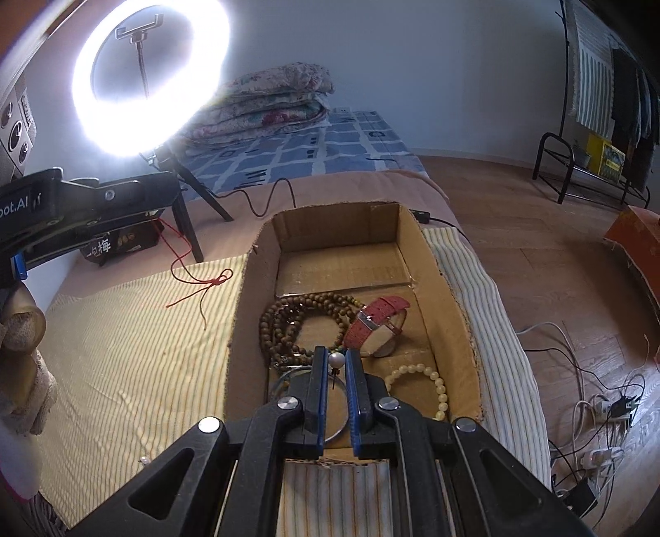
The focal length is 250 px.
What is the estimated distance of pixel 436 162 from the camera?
136.3 cm

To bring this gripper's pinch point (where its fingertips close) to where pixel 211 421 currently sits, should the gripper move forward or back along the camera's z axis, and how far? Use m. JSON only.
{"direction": "back", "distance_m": 0.067}

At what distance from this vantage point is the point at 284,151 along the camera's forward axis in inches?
29.15

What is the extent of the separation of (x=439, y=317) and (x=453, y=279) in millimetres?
95

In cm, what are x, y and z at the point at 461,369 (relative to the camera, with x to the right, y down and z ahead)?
(9.8, 6.2, 16.8)

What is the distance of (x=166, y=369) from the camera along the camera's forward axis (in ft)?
0.771

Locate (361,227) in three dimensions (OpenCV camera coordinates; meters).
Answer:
(0.037, -0.074, 0.312)

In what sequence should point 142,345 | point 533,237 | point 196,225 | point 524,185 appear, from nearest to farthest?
point 142,345 < point 196,225 < point 533,237 < point 524,185

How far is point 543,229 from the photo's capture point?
0.840 metres

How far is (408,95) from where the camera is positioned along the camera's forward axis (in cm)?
114.8

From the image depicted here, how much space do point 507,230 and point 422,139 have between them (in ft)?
2.914

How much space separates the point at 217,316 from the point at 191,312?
0.045 meters

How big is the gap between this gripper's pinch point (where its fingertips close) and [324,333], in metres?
0.119

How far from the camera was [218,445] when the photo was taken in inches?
2.16

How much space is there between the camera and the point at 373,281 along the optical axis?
0.924ft

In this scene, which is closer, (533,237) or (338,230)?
(338,230)

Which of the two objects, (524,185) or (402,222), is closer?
(402,222)

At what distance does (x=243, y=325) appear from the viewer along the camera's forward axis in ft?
0.667

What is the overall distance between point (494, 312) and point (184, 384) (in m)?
0.352

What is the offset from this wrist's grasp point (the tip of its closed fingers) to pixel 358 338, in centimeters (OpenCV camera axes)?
(1.9, 0.3, 6.2)

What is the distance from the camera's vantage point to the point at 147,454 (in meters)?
0.166

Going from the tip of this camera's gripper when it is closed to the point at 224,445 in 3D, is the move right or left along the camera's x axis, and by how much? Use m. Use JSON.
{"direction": "left", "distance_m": 0.032}

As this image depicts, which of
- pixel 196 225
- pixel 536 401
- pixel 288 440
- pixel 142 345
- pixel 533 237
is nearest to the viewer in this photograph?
pixel 288 440

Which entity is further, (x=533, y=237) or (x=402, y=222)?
(x=533, y=237)

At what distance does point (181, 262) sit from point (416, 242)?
1.186 ft

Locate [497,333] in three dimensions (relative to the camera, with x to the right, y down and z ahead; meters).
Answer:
(0.179, 0.050, 0.230)

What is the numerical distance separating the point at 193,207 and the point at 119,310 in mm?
311
